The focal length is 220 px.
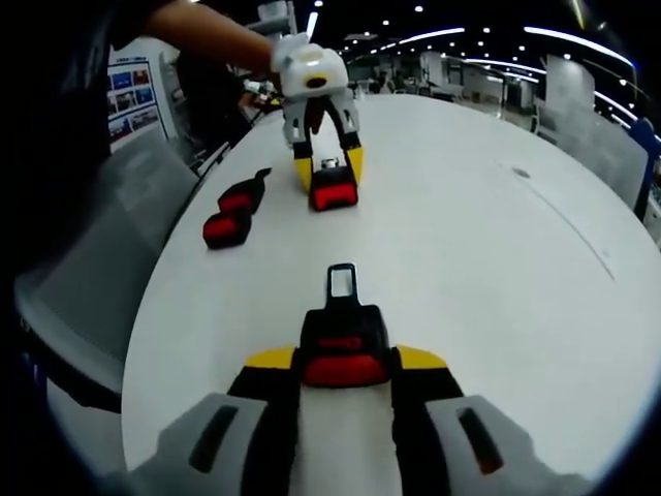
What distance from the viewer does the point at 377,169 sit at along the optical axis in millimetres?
301

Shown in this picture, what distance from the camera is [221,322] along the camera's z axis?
0.504ft

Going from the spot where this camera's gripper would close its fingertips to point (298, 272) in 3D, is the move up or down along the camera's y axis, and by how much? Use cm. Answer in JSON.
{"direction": "up", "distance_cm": 4.6}

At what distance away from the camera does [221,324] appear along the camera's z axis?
0.499 ft

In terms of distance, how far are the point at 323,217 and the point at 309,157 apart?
0.08 metres

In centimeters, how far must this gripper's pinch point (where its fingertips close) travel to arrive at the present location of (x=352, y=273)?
6.1

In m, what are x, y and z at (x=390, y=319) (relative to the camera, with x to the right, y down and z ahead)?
(0.036, 0.045, 0.140)

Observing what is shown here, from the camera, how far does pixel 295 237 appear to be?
215mm

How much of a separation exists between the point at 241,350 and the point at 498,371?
178 mm

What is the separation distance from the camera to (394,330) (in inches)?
5.30

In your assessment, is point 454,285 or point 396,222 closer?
point 454,285

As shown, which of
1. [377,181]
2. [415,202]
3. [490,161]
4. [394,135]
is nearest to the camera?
[415,202]

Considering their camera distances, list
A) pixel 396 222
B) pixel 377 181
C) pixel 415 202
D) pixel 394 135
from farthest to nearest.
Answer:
pixel 394 135 > pixel 377 181 > pixel 415 202 > pixel 396 222

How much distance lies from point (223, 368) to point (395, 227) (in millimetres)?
192

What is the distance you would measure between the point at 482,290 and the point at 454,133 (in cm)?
47.8

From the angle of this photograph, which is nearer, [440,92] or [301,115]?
[301,115]

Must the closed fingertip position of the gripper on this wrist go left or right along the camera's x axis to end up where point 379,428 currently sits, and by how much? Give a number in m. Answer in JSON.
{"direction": "right", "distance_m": 0.019}

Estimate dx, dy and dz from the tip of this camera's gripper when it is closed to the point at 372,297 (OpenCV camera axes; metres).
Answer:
(0.021, -0.030, 0.030)

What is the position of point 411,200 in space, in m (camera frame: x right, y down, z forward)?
(0.084, -0.060, 0.235)

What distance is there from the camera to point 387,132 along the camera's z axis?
1.474ft

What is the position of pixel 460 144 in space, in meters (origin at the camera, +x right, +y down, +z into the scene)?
(0.264, -0.237, 0.377)

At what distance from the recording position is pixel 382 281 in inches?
6.47

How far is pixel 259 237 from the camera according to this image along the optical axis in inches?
8.85

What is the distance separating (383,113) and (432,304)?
0.76 metres

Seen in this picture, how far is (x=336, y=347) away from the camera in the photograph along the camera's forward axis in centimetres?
10.5

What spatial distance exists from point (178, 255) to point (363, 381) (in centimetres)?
26.3

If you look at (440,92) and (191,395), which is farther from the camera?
(440,92)
